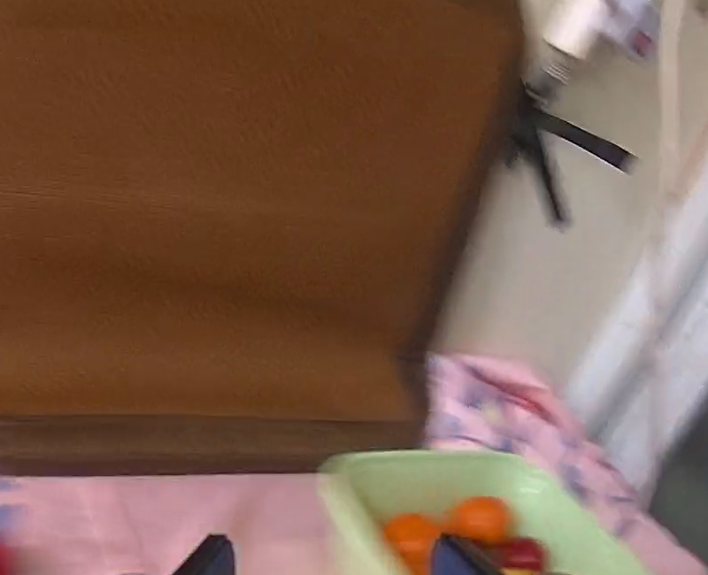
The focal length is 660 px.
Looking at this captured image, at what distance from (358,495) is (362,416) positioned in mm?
128

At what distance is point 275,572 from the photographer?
30.2 cm

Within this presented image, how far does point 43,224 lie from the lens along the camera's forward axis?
34.0 cm

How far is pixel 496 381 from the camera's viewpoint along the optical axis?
56.7cm

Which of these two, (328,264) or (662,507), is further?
(662,507)

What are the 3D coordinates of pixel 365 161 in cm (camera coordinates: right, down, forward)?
(0.8, -8.1, 41.6)

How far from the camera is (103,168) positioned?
0.342 metres

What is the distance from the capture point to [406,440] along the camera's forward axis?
1.525 ft

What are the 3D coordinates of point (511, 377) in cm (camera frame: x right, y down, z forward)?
(14.1, 7.8, 57.6)

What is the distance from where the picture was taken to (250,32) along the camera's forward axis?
34.4 centimetres

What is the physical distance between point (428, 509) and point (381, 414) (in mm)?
112

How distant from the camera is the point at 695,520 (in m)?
0.579

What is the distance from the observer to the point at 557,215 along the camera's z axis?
553 mm

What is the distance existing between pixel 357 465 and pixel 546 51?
326mm

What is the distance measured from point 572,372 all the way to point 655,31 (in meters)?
0.395

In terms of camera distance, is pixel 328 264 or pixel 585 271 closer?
pixel 328 264

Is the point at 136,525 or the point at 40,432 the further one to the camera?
the point at 40,432

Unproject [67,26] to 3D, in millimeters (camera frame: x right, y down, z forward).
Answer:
(-143, -139, 297)

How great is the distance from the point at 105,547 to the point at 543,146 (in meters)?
0.419

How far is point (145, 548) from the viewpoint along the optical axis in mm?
282

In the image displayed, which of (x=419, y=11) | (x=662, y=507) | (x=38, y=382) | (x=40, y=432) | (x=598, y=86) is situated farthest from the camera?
(x=662, y=507)

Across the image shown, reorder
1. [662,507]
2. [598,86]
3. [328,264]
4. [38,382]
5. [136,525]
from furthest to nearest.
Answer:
[662,507] > [598,86] > [328,264] > [38,382] > [136,525]

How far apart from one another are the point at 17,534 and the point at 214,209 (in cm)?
21.4
